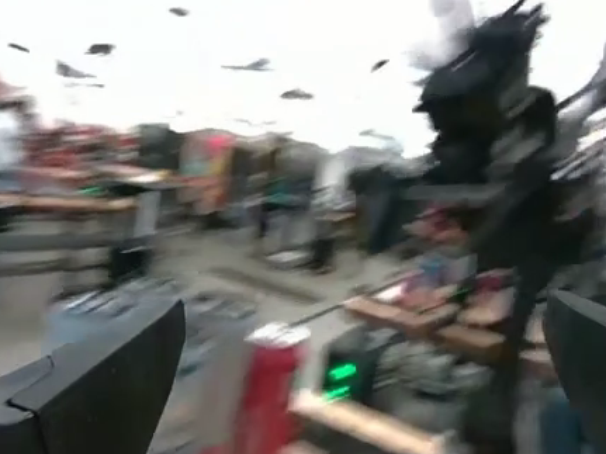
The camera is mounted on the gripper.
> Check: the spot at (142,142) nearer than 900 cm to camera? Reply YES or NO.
YES
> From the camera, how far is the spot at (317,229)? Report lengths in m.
Somewhere near 5.684 m.
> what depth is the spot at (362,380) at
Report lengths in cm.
Looks like 210.6 cm.
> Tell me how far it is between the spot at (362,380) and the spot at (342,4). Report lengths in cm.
~393.7 cm
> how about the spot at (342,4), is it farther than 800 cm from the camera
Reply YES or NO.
NO
